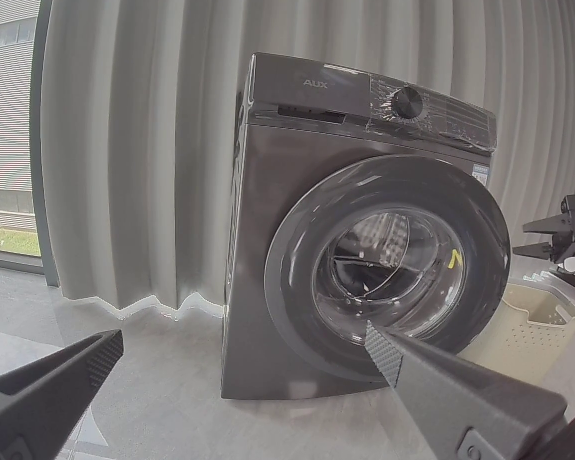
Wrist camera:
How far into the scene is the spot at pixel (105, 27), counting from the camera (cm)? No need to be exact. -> Around 52 cm.
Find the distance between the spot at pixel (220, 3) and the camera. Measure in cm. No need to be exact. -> Looks like 61 cm.
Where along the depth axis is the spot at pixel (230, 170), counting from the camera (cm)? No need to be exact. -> It's roughly 80 cm from the lens.
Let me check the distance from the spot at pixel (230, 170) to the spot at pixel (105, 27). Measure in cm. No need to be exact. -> My estimate is 62 cm.
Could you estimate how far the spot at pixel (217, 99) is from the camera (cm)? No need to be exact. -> The spot at pixel (217, 99) sits about 74 cm away.
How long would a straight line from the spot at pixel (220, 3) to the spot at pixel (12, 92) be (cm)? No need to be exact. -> Around 96 cm, point to point.
